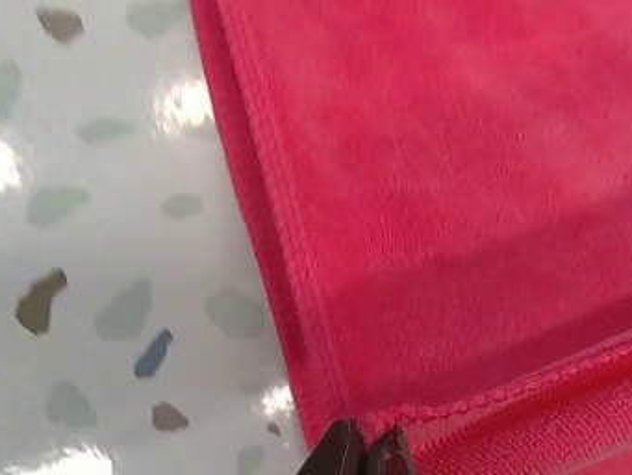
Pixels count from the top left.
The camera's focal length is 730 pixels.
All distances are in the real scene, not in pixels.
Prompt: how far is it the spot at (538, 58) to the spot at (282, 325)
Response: About 0.115 m.

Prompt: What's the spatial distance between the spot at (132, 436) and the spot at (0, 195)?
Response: About 0.077 m.

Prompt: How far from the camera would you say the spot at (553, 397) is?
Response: About 0.154 m.

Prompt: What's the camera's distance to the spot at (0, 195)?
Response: About 0.209 m.

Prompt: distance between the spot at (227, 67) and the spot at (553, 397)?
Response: About 0.128 m.

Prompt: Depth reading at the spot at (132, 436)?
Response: About 0.218 m.

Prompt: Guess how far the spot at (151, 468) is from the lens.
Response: About 0.220 m.

